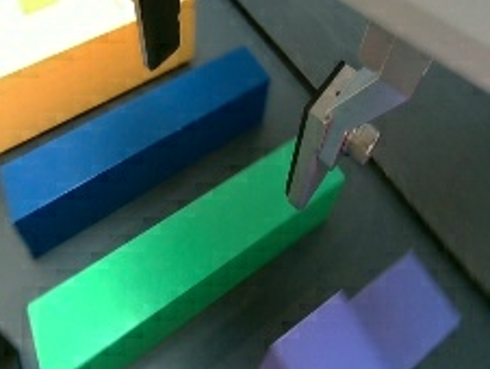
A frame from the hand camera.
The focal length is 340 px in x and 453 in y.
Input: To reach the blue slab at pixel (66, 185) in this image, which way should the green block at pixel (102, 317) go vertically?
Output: Up
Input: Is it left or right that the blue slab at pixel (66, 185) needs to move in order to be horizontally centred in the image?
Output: Right
